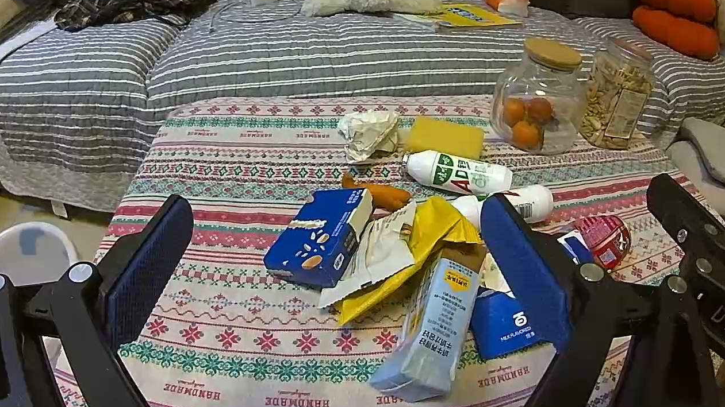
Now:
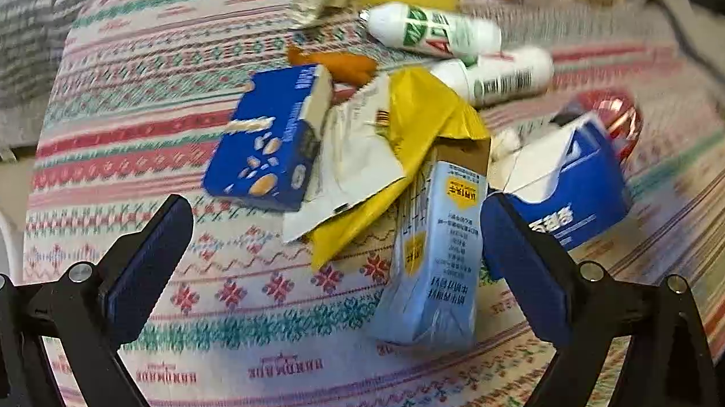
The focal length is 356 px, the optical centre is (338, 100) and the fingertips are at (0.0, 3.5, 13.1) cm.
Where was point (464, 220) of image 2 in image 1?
[455, 298]
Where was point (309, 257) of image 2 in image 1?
[335, 324]
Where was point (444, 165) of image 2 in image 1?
[445, 261]
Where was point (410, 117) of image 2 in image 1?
[427, 229]
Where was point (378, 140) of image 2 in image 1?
[400, 242]
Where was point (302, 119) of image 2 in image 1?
[348, 223]
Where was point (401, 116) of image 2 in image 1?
[421, 229]
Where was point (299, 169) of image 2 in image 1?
[340, 257]
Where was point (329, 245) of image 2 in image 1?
[351, 312]
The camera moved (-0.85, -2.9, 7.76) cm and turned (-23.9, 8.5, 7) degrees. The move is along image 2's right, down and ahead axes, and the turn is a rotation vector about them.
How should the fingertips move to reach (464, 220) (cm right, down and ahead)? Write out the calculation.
In image 1: (455, 298)
Lens distortion: too large to triangulate
Estimated depth ≈ 15.3 cm
Right of the camera ≈ 5.9 cm
Down from the camera ≈ 5.6 cm
From the fingertips = (right, down, depth) - fingertips = (5.9, 5.6, 15.3) - (0.0, 3.5, 13.1) = (5.9, 2.1, 2.2) cm
If I closed now, would that point be between the fingertips? no
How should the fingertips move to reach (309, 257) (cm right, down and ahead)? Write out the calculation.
In image 1: (335, 324)
Lens distortion: too large to triangulate
Estimated depth ≈ 19.0 cm
Right of the camera ≈ -1.7 cm
Down from the camera ≈ 9.0 cm
From the fingertips = (right, down, depth) - fingertips = (-1.7, 9.0, 19.0) - (0.0, 3.5, 13.1) = (-1.7, 5.5, 5.9) cm
If I closed now, would that point be between the fingertips? no
